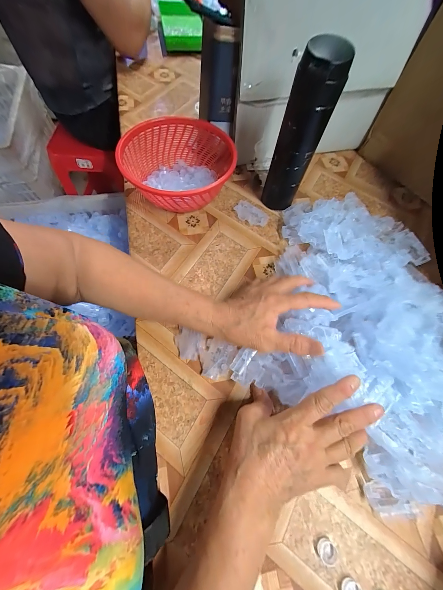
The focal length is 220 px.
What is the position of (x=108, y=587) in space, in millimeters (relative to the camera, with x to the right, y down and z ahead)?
(-71, 184, 137)

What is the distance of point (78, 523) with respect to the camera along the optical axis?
14.0 centimetres

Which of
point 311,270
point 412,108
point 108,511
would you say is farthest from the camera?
point 412,108

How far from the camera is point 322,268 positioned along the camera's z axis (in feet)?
1.168

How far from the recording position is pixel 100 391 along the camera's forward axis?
187 millimetres

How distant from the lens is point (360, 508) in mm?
267

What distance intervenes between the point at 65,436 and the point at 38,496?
31 millimetres

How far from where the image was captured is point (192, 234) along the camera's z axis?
1.364ft

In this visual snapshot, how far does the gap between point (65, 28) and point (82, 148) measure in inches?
13.28

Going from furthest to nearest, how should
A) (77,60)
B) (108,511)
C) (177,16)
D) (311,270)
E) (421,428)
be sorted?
(177,16) → (77,60) → (311,270) → (421,428) → (108,511)

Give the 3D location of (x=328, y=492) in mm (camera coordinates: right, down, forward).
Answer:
(133, 245, 271)

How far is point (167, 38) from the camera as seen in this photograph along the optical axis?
27.00 inches

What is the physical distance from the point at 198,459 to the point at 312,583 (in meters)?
0.170

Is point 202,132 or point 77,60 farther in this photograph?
point 77,60

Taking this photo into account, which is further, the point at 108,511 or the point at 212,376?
the point at 212,376

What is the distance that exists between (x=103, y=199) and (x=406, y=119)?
0.908 metres

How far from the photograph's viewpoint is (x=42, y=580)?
0.117m

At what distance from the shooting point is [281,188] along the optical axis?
16.00 inches

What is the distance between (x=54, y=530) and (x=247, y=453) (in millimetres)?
158

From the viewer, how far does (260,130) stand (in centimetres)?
43.9

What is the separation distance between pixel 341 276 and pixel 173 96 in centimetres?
65.8

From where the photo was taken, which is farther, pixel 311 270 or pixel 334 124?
pixel 334 124

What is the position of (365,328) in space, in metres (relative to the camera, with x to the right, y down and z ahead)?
(0.196, 0.046, 0.296)
